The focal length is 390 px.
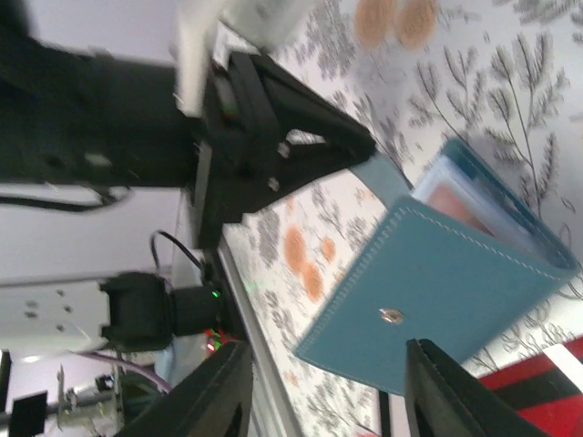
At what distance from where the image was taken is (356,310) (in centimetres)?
15.4

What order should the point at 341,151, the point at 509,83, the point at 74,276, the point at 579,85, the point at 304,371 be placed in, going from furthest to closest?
the point at 74,276, the point at 304,371, the point at 341,151, the point at 509,83, the point at 579,85

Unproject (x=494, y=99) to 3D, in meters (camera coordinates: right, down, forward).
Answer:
(0.090, -0.053, 0.166)

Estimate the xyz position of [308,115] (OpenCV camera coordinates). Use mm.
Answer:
(8, -47, 178)

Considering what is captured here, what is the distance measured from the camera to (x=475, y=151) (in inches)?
6.84

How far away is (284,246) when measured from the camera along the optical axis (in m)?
0.363

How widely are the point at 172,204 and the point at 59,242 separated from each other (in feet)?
0.665

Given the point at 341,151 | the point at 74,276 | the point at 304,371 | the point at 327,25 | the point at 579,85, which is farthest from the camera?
the point at 74,276

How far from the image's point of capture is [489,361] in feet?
0.555

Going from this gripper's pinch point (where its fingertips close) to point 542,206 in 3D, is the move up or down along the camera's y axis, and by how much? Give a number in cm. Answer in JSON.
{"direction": "up", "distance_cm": 4.0}

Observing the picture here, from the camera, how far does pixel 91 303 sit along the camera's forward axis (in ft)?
1.353

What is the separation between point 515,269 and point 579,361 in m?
0.046

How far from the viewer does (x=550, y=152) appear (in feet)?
0.471

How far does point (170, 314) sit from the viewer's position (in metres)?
0.470

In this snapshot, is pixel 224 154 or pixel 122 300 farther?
pixel 122 300

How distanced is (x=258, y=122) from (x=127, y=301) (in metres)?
0.353

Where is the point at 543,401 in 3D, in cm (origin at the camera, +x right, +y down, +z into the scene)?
(10.1, 7.4, 14.7)

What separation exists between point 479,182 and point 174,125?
12.7 centimetres

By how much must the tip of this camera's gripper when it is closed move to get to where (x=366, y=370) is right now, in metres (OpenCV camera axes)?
(0.024, 0.034, 0.079)

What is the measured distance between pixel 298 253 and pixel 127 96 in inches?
8.28

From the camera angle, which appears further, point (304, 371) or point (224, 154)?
point (304, 371)

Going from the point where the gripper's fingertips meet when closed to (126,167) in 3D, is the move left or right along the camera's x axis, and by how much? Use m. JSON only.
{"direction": "left", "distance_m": 0.077}

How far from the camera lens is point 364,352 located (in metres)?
0.167

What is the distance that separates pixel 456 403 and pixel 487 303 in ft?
0.302

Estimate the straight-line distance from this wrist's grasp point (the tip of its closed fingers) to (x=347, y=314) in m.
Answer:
0.063

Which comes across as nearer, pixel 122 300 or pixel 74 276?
pixel 122 300

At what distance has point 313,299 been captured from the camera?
0.317 metres
